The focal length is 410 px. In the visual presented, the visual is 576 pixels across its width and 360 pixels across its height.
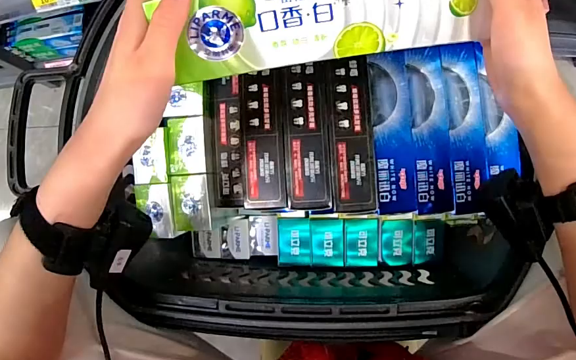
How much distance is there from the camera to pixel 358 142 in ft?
1.176

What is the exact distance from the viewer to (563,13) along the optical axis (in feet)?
2.115

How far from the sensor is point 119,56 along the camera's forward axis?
21.2 centimetres

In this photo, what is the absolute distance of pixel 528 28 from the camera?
18.2 cm

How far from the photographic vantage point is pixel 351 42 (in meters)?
0.225

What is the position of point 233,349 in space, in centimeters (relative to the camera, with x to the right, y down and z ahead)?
(-11.3, 34.4, 76.7)

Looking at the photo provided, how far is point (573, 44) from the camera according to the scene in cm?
64.5

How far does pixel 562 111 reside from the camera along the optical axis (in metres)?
0.194

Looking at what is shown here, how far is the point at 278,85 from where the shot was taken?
36.7cm

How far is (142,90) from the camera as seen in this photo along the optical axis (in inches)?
8.22
